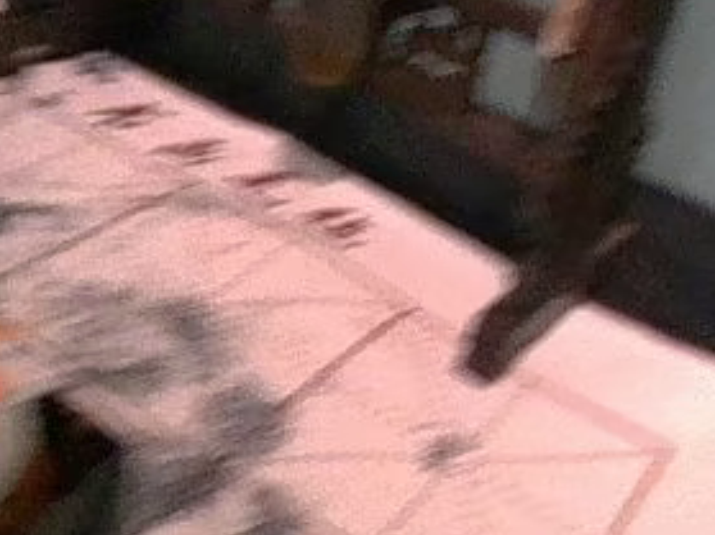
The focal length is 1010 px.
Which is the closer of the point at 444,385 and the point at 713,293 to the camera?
the point at 444,385

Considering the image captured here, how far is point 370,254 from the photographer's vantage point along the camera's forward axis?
0.373 metres

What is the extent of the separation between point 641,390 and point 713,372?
0.106 feet

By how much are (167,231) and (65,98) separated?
0.101 metres

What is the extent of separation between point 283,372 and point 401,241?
86 mm

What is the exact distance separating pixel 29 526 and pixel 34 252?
14.8cm

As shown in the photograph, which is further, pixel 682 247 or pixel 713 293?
pixel 682 247

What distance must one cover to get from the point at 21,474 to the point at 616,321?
0.720 ft

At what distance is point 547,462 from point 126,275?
150 mm

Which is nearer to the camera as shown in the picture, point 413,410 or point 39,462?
point 39,462

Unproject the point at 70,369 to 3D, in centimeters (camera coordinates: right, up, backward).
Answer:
(-8.2, -3.0, -30.7)

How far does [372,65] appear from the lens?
365mm

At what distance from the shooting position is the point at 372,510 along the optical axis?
27.8cm

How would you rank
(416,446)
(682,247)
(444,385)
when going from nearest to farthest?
(416,446), (444,385), (682,247)

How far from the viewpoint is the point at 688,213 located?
43.4 cm

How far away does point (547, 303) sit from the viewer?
33.6 cm

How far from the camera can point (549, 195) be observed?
312 millimetres

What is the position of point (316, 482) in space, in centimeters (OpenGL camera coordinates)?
(-1.1, -6.0, -28.4)

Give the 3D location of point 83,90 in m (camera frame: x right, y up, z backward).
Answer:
(-0.112, 0.073, -0.439)

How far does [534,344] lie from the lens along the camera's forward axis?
0.346 metres

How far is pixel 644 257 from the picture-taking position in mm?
400

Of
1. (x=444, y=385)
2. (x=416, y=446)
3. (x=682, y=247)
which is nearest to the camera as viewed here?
(x=416, y=446)

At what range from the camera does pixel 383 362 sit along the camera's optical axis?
328 mm
